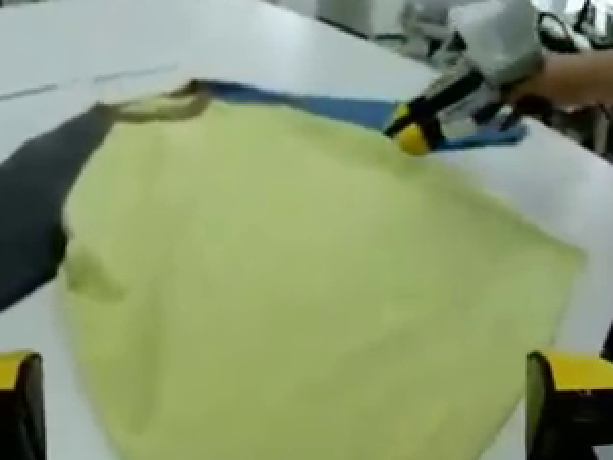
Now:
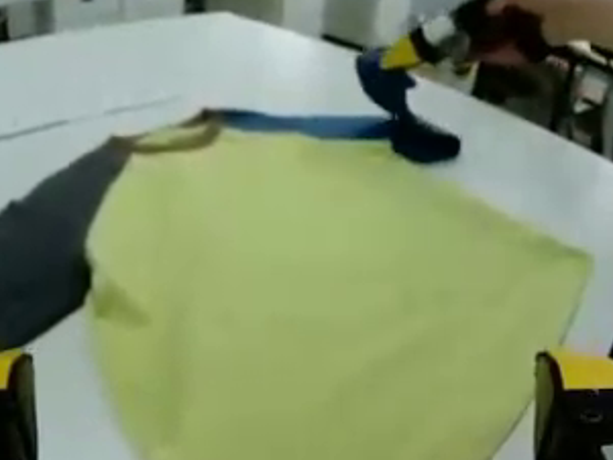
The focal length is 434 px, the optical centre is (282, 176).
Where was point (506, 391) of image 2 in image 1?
[495, 387]
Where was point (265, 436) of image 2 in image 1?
[243, 424]
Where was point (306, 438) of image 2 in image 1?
[286, 428]
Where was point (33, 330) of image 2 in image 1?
[4, 300]
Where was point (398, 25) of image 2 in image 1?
[395, 13]
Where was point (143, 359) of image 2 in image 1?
[117, 335]
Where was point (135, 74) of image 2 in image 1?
[125, 43]
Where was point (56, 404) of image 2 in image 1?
hidden
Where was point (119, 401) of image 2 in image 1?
[89, 380]
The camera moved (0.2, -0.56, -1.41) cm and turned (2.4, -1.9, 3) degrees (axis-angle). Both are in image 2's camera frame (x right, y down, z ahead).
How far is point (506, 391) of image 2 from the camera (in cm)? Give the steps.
In image 1: (495, 387)
Lens distortion: too large to triangulate
Depth ≈ 21.0 cm
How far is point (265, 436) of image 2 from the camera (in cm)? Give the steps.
In image 1: (243, 424)
Lens distortion: too large to triangulate
Depth ≈ 18.7 cm
